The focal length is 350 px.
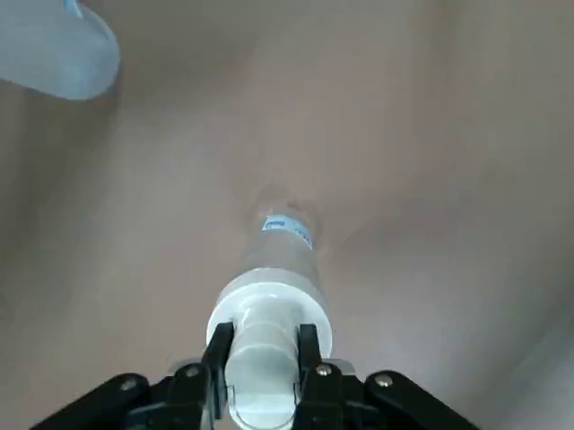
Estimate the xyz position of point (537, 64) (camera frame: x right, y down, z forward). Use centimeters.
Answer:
(27.9, -17.0, 38.6)

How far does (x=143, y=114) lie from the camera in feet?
1.170

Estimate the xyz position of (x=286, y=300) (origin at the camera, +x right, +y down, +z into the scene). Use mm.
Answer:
(-1, 38, 156)

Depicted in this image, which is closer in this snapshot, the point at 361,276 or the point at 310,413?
the point at 310,413

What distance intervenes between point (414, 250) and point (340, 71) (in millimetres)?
221

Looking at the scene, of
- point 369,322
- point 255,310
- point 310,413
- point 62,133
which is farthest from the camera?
point 369,322

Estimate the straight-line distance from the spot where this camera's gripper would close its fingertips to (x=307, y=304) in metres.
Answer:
0.023

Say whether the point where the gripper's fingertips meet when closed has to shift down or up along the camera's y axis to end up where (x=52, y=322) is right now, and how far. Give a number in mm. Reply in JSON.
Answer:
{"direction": "down", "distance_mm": 65}

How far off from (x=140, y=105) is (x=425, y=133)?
1.011ft

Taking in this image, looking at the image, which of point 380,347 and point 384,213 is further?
point 380,347

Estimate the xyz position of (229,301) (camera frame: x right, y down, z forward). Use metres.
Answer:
(-0.026, 0.038, 0.156)

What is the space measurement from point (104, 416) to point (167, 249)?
12.01 inches

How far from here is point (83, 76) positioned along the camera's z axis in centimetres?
30.8

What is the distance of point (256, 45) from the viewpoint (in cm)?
35.5

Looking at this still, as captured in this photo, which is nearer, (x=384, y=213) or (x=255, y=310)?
(x=255, y=310)

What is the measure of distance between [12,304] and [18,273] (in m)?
0.036

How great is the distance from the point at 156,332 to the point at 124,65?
0.957 feet

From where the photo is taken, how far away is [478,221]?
41.3 centimetres

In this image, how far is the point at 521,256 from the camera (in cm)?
42.7

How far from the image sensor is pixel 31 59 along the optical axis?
24.4 centimetres

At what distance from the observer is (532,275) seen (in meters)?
0.433

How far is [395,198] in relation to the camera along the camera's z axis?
0.398m

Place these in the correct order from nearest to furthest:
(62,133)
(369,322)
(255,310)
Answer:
(255,310) → (62,133) → (369,322)

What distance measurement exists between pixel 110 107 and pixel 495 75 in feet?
1.365

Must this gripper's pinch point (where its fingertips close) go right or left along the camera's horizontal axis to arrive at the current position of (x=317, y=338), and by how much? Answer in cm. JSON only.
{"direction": "right", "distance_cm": 2.0}

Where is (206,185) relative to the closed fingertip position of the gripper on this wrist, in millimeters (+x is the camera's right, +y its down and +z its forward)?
(-79, -88, 220)

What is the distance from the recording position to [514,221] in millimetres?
417
